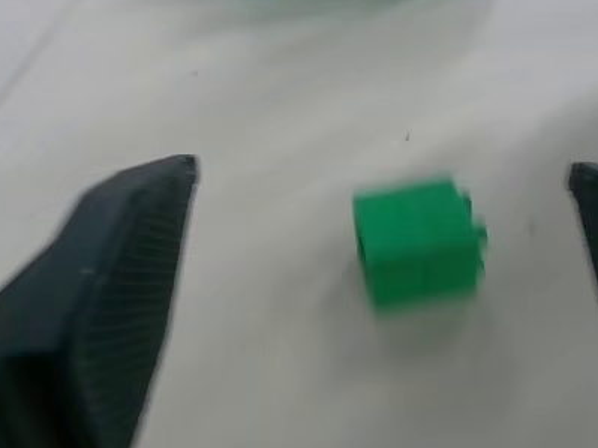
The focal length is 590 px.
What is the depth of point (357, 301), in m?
0.211
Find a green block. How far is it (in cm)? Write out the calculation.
Position in the image: (420, 234)
Edges: (358, 252), (484, 231)
Apparent size = √((484 - 358)² + (252 - 231)²) = 128 px
Actual size ≈ 4.2 cm
Depth = focal length × actual size / apparent size = 590 × 4.2 / 128 = 19.4 cm
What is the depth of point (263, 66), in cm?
36.0
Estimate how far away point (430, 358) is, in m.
0.190
